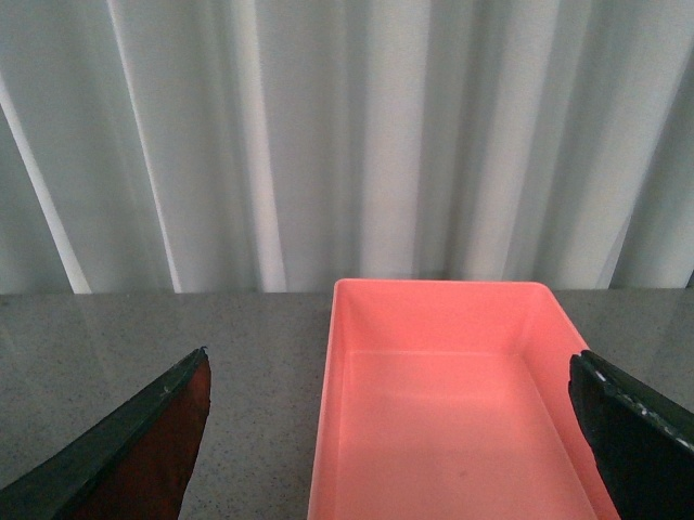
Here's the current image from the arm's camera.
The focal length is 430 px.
Is the surface at <171, 39> out past 40 cm from the camera? (yes/no)
=> yes
The surface at <121, 124> is how far from the camera?
=> 57.0 cm
From the viewpoint of this shot, is the surface at <256, 297> under 30 cm away? (yes/no)
=> no
How far away does the surface at <268, 285> sit from the point where this was shot?
=> 67.3 cm
Give me the depth of the surface at <264, 374>.
=> 51.1 cm
i need the depth for the surface at <522, 229>
=> 62.2 cm
Between the surface at <256, 297> and the surface at <665, 190>, what's the distance?
=> 60.8 cm
